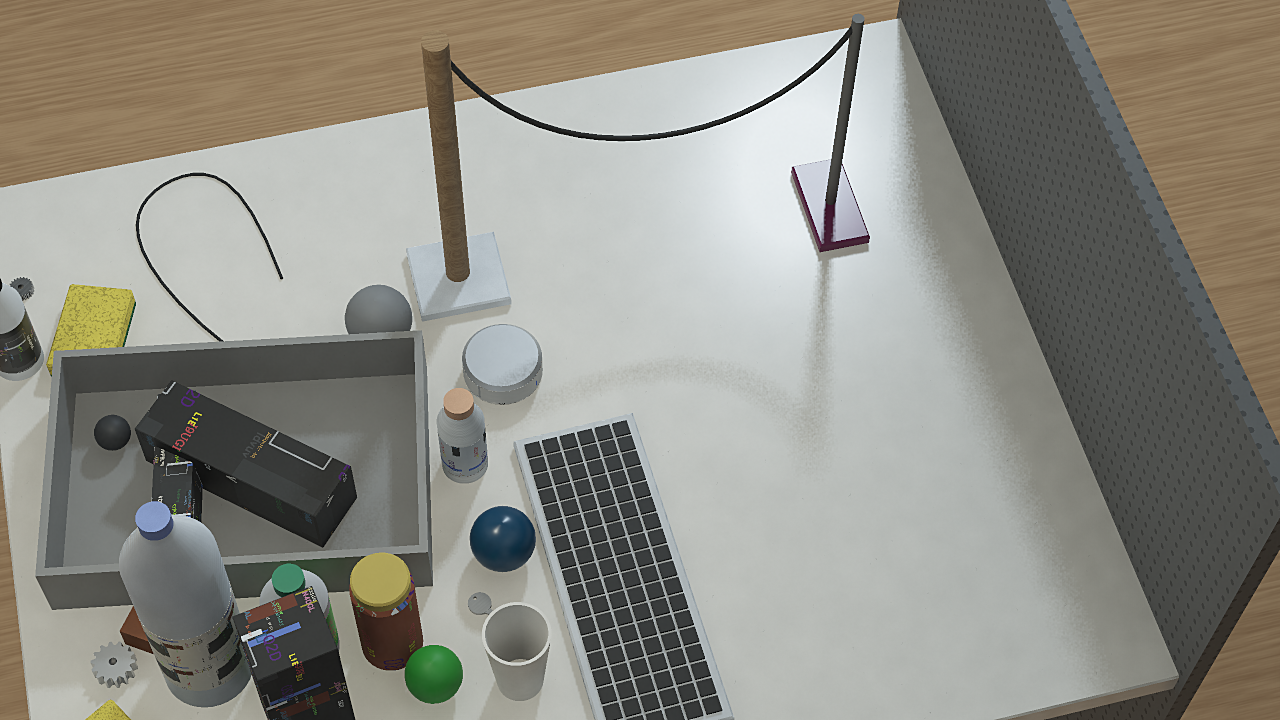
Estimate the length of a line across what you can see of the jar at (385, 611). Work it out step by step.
True size: about 5.9 cm
Opposite edges: (355, 616), (417, 606)
Size in the image = sqrt((417 - 355)^2 + (616 - 606)^2) = 63 px
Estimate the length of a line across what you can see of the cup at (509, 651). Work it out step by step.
True size: about 6.0 cm
Opposite edges: (486, 651), (548, 651)
Size in the image = 548 - 486 = 62 px
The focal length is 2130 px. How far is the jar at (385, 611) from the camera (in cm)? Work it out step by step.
Distance = focal length * true size / size in the image = 2130 * 5.9 / 63 = 199.5 cm
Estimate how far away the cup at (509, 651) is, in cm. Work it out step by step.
Distance = focal length * true size / size in the image = 2130 * 6.0 / 62 = 206.1 cm
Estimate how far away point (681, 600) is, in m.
2.123
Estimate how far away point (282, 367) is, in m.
2.245
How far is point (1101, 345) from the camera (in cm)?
212.9
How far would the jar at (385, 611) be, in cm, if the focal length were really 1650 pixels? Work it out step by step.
Distance = focal length * true size / size in the image = 1650 * 5.9 / 63 = 154.5 cm
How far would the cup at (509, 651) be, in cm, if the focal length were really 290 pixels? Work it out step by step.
Distance = focal length * true size / size in the image = 290 * 6.0 / 62 = 28.1 cm
